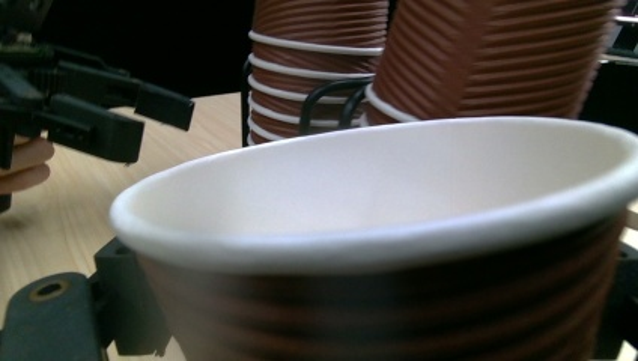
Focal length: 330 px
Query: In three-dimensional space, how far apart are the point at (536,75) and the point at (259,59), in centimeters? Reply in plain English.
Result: The vector from the point at (536,75) to the point at (259,59) has a length of 14.5 cm.
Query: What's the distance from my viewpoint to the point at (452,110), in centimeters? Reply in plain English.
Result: The distance from the camera to the point at (452,110) is 11.4 cm.
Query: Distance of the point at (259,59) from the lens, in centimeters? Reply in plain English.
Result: In camera coordinates, the point at (259,59) has a depth of 19.7 cm.
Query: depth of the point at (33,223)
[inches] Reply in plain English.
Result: The distance between the lens and the point at (33,223) is 9.5 in.
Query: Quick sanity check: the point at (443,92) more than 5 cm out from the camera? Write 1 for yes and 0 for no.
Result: 1
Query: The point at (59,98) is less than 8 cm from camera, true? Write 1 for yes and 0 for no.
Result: 0
